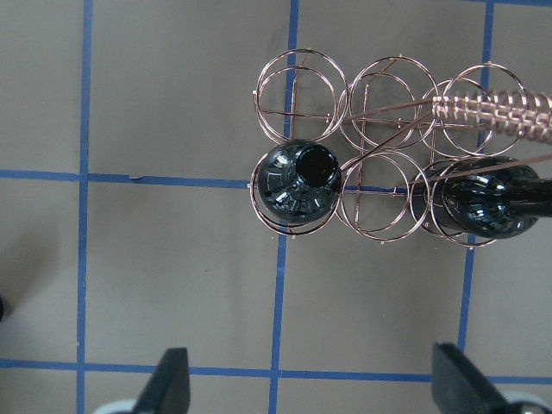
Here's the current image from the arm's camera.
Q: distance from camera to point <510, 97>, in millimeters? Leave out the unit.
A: 169
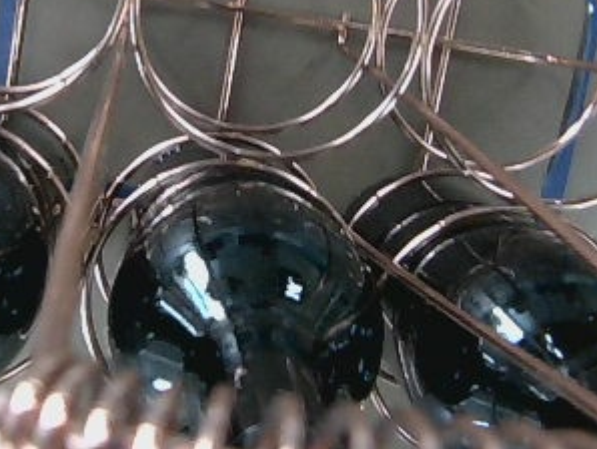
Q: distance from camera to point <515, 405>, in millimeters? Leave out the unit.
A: 239
